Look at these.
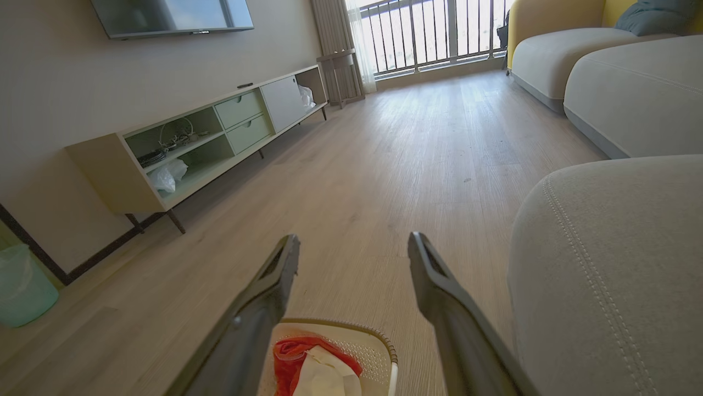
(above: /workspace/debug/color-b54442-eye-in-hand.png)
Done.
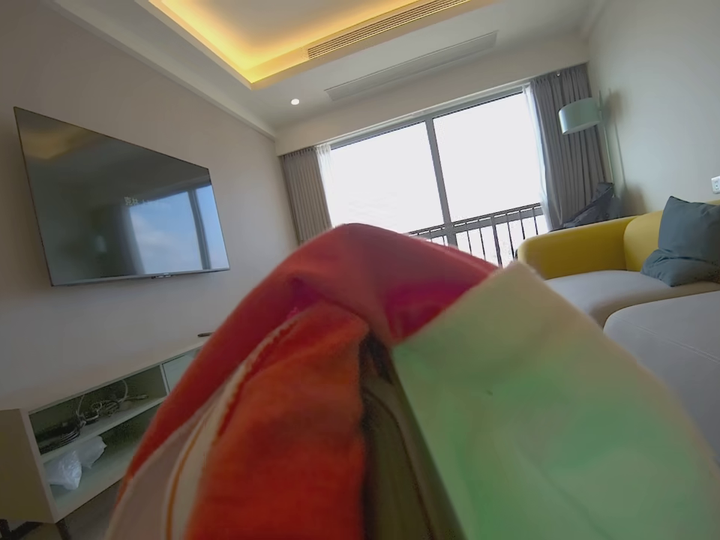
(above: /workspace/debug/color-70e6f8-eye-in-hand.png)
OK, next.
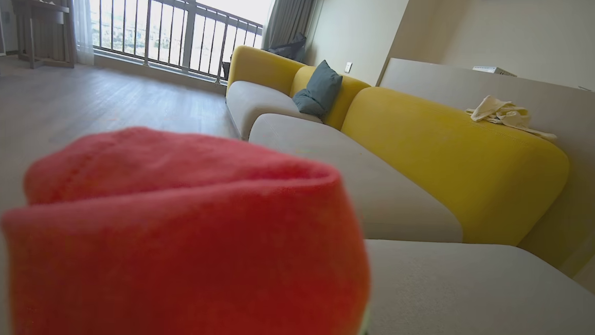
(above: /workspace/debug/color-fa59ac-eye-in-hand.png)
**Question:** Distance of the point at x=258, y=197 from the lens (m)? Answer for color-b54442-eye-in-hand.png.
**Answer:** About 1.49 m

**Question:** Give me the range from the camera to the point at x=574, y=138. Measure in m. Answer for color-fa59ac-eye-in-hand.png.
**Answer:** About 0.83 m

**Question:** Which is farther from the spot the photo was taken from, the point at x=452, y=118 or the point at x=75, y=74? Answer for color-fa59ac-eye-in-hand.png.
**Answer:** The point at x=75, y=74

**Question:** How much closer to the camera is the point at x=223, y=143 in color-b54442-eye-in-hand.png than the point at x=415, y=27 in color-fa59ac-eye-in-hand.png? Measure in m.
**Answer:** 0.25 m

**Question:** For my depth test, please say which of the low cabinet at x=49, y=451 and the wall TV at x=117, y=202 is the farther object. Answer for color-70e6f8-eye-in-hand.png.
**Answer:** The wall TV

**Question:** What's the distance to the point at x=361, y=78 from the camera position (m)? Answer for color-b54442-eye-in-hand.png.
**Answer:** About 3.17 m

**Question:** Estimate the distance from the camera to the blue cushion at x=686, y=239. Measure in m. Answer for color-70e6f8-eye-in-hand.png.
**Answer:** About 1.53 m

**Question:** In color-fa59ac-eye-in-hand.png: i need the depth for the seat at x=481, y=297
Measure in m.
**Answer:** About 0.46 m

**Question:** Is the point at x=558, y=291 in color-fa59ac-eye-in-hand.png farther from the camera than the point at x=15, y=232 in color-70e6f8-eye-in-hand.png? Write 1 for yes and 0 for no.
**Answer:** 0

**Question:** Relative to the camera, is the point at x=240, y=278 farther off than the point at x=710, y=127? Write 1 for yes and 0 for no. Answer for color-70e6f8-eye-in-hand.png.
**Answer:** 1

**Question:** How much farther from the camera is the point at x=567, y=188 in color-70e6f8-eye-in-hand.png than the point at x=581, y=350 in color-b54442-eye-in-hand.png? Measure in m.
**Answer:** 2.97 m

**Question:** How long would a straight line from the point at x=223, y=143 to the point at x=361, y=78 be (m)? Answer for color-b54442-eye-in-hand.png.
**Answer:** About 2.11 m

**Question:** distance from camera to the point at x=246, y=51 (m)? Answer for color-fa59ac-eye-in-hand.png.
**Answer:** About 2.47 m

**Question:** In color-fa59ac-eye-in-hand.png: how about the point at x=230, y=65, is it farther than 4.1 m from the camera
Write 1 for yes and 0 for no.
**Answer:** 0

